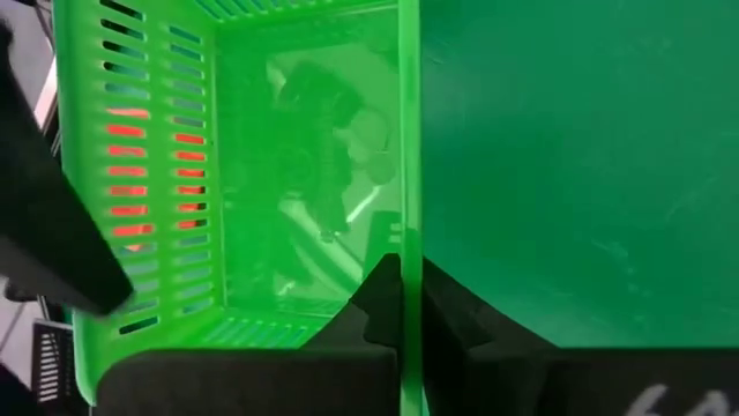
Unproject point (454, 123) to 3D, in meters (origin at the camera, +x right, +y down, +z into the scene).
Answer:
(0.048, -0.053, 0.222)

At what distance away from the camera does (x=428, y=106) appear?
23.1 centimetres

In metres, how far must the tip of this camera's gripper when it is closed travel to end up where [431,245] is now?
0.119

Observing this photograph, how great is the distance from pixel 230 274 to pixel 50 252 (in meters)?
0.106

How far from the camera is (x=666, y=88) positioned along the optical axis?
0.168 meters

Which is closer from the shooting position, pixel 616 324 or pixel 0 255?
pixel 0 255

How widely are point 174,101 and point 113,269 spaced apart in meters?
0.092

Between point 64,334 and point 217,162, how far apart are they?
0.422m

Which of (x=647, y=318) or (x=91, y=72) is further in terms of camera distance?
(x=647, y=318)

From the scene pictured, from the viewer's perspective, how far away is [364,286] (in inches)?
3.29

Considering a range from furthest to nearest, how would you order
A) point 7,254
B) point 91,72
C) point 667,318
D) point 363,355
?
1. point 667,318
2. point 91,72
3. point 7,254
4. point 363,355

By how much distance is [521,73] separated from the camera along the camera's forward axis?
0.202 meters

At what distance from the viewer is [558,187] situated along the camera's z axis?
0.190m

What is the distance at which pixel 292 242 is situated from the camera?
18.4 centimetres

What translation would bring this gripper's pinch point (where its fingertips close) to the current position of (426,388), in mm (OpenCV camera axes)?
(2, 21, -24)

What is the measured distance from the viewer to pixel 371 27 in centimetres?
17.1

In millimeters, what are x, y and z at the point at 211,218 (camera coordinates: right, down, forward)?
(-79, 3, 184)

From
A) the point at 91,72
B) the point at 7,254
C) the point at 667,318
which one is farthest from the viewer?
the point at 667,318

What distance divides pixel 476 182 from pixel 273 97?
0.119 m

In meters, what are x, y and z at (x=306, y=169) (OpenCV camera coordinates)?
(-0.032, -0.021, 0.181)

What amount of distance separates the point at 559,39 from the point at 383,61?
0.318 feet

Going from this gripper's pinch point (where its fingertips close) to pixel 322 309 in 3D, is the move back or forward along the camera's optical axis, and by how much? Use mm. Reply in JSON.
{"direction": "forward", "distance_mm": 72}

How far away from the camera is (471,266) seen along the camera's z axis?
0.698ft

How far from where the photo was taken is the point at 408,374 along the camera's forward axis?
8.5 cm

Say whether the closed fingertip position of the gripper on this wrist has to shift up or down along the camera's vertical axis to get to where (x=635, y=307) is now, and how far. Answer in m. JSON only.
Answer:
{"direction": "down", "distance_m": 0.025}

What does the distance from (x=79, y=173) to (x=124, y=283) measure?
48mm

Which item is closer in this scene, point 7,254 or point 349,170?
point 7,254
